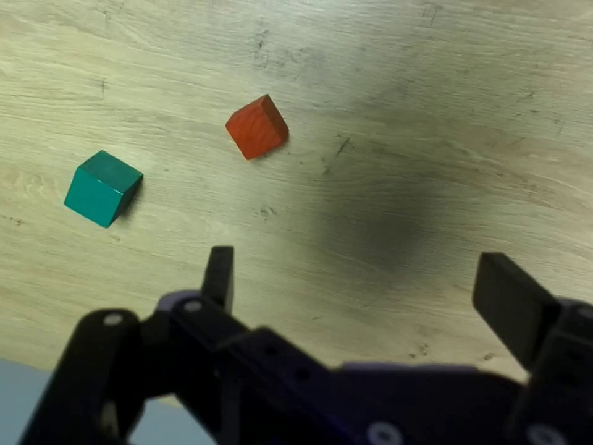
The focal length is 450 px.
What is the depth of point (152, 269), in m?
0.544
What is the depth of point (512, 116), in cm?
39.1
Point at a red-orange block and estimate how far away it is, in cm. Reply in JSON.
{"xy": [258, 128], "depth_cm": 39.6}
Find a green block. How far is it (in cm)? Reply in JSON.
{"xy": [102, 191], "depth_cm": 44.4}
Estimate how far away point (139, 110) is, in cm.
44.6
